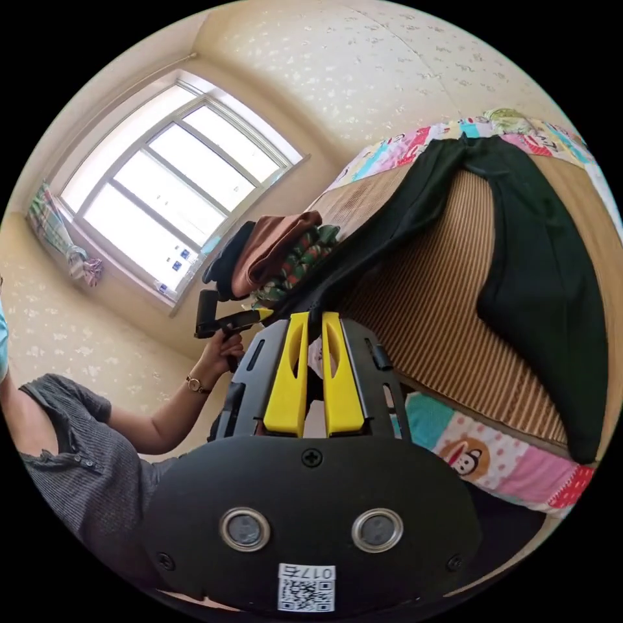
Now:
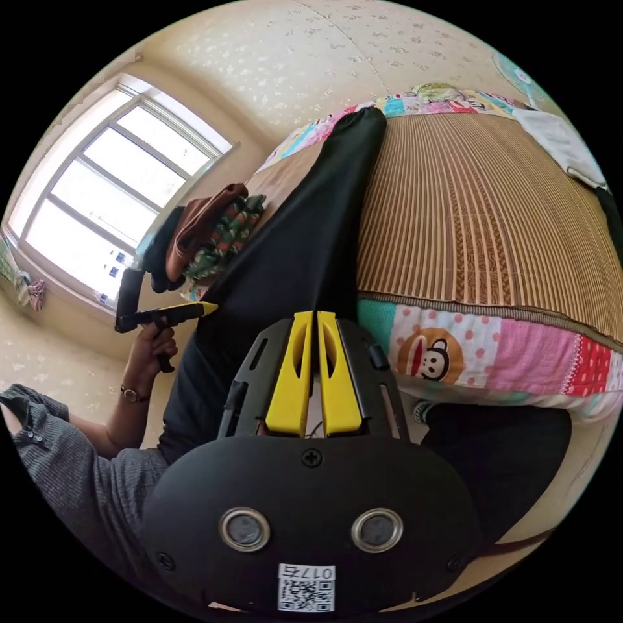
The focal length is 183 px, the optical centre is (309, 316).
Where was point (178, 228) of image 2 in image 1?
[248, 247]
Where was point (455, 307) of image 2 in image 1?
[500, 427]
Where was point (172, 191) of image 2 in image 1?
[241, 195]
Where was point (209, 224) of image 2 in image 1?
[281, 256]
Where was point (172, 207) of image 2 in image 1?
[240, 214]
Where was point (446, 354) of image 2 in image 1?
[477, 461]
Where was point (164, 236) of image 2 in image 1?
[233, 251]
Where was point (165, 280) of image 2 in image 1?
[230, 294]
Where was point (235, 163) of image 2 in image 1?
[305, 176]
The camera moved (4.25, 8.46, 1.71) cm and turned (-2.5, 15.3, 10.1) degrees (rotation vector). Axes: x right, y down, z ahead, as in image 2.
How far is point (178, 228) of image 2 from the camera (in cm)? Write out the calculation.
In image 1: (248, 247)
Lens distortion: too large to triangulate
Estimated depth ≈ 50.5 cm
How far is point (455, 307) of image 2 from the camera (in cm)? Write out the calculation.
In image 1: (500, 427)
Lens distortion: too large to triangulate
Estimated depth ≈ 14.2 cm
